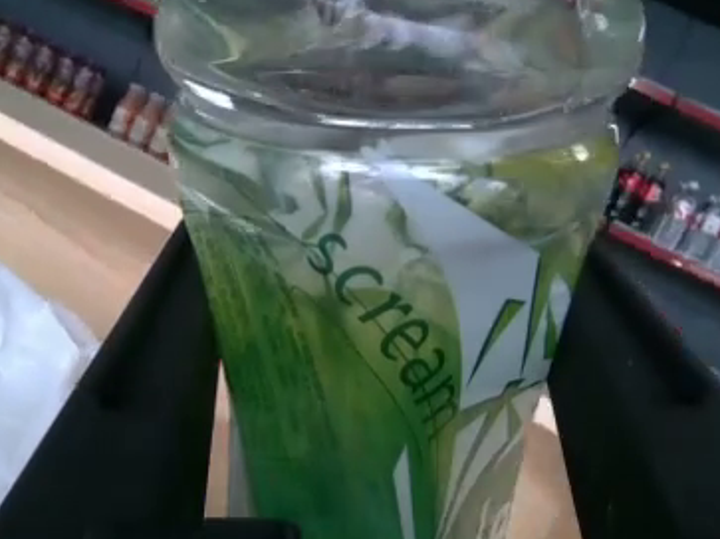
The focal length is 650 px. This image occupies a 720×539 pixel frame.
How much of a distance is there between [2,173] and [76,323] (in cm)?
23.3

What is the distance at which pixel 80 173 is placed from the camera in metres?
0.447

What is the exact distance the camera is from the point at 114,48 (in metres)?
1.904

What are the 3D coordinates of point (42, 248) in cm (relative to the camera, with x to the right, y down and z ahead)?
(-28.6, -1.9, 57.6)

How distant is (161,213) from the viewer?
44.1 centimetres

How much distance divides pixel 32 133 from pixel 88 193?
115 mm

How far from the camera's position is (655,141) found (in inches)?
82.15

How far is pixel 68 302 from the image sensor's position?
576 mm

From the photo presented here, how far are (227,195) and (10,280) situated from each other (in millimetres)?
398

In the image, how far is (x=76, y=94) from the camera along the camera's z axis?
1765 mm

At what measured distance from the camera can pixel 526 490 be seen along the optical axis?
54.3 cm

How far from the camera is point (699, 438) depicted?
7.8cm

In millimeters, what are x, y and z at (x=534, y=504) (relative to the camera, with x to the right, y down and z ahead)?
(140, 189, 540)

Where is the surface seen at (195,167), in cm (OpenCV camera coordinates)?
(-2.1, -1.3, 8.3)

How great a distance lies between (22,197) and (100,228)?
3.18 inches

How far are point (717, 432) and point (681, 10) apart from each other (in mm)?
2374

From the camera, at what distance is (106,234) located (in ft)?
1.851
